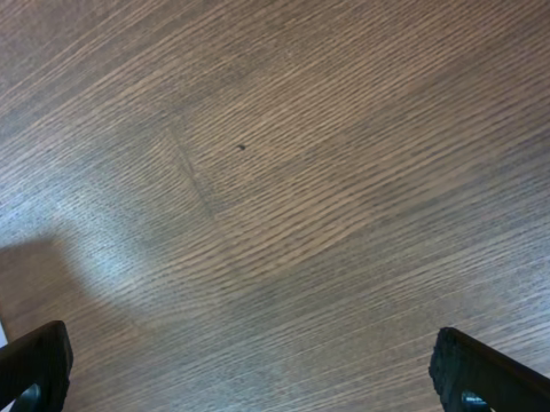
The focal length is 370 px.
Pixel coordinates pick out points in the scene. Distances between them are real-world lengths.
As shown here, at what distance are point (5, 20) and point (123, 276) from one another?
167 mm

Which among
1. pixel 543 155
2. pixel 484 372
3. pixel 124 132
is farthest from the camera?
pixel 124 132

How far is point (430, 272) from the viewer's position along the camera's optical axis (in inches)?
7.73

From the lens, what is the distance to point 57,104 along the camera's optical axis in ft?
0.69

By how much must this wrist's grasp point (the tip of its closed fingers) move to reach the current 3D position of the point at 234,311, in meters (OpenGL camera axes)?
(-0.019, -0.026, -0.116)

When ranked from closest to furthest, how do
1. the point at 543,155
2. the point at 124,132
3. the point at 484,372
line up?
the point at 484,372 → the point at 543,155 → the point at 124,132

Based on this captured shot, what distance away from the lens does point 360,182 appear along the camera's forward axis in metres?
0.20

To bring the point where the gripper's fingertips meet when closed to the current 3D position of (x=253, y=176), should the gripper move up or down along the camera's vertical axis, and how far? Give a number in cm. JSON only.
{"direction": "up", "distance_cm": 5.0}

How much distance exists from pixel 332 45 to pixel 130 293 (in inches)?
7.06

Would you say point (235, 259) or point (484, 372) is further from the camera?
point (235, 259)

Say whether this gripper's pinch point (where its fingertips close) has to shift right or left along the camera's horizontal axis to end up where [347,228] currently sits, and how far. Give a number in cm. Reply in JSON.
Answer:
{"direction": "right", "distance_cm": 4.3}

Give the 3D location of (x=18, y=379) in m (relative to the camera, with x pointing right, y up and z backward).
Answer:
(-0.050, -0.034, -0.069)

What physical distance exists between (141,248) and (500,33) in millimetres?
217

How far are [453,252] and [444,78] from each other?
0.09 metres

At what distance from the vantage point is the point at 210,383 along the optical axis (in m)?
0.22

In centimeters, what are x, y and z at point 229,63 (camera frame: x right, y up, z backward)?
(-2.4, 7.6, -19.7)

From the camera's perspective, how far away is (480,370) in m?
0.08

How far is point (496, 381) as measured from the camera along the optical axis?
75 millimetres

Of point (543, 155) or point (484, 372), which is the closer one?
point (484, 372)

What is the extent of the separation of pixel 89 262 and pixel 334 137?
16.0 cm

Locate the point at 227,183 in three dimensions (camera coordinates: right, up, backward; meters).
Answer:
(-0.026, 0.012, -0.203)

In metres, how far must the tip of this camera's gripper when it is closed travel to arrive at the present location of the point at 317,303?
0.12

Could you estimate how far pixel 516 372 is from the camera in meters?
0.07

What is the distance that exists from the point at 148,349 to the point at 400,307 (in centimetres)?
14.7

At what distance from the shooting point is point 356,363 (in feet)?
0.68

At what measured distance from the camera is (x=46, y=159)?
215mm
